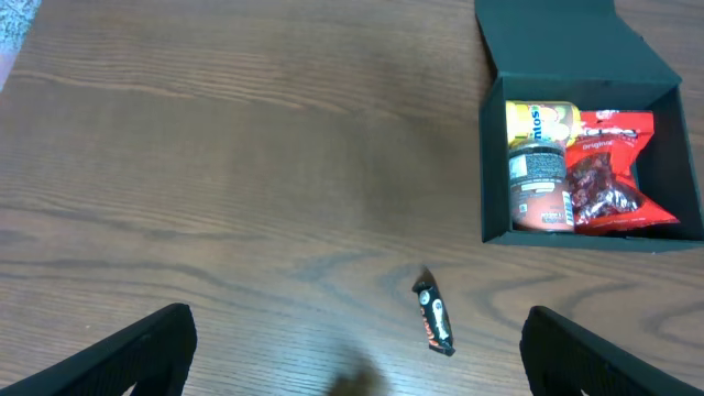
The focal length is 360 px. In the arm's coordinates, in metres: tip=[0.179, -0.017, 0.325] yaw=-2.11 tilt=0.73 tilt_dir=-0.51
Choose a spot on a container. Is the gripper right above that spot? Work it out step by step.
Container: at (494, 165)
Where the gripper would land: (359, 305)
Error right in the picture ≈ 0.158 m
Error up in the picture ≈ 0.159 m
Picture right, in the arm's axes = (cos(yaw), sin(yaw)) = (cos(-2.11), sin(-2.11)) = (-0.513, -0.858)
Picture up, in the arm's axes = (-sin(yaw), cos(yaw)) = (0.858, -0.513)
Move = error right × picture right + error up × picture up = 0.158 × (-0.513, -0.858) + 0.159 × (0.858, -0.513) = (0.055, -0.217) m
New position = tip + move = (0.179, -0.017) + (0.055, -0.217) = (0.234, -0.234) m
Distance to move = √(0.055² + (-0.217)²) = 0.224 m
Lined up (within 0.02 m)? 0.224 ≥ 0.02, so no
